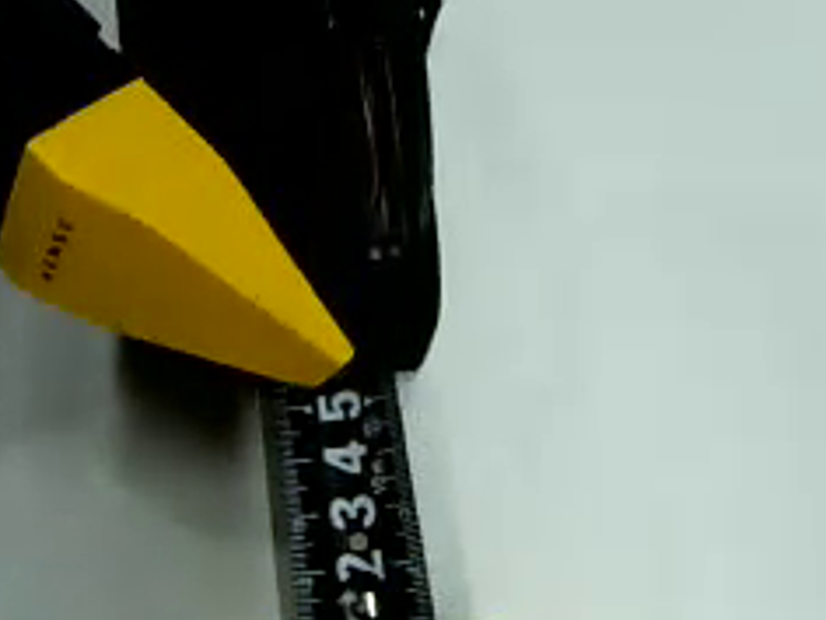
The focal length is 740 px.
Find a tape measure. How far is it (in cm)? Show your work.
Position in the image: (348, 530)
Opposite edges: (279, 547), (418, 524)
Span in pixels = √((418 − 279)² + (547 − 524)²) = 141 px
Physical span ≈ 2.1 cm
Distance = focal length × physical span ÷ span in pixels = 740 × 2.1 ÷ 141 = 11.0 cm
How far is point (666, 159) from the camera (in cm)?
16.3
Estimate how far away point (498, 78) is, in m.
0.176
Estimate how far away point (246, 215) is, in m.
0.100
